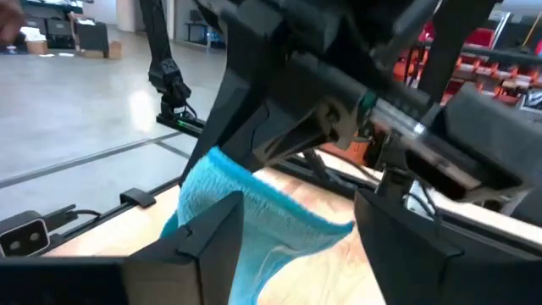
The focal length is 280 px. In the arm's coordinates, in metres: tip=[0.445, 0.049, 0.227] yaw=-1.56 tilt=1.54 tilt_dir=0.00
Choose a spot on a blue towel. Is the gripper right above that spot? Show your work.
Blue towel: at (286, 233)
Going straight down, the gripper lands at: (294, 217)
Gap right in the image ≈ -0.002 m
Gap up in the image ≈ -0.003 m
Image right, in the arm's axes = (cos(yaw), sin(yaw)) = (cos(-1.56), sin(-1.56)) = (0.011, -1.000)
Image up, in the arm's axes = (-sin(yaw), cos(yaw)) = (1.000, 0.011)
Move = gap right × image right + gap up × image up = -0.002 × (0.011, -1.000) + (-0.003) × (1.000, 0.011) = (-0.003, 0.002) m
New position = tip + move = (0.445, 0.049) + (-0.003, 0.002) = (0.442, 0.051) m
Length of the move = √((-0.003)² + 0.002²) = 0.004 m
Lined up (within 0.02 m)? 0.004 < 0.02, so yes
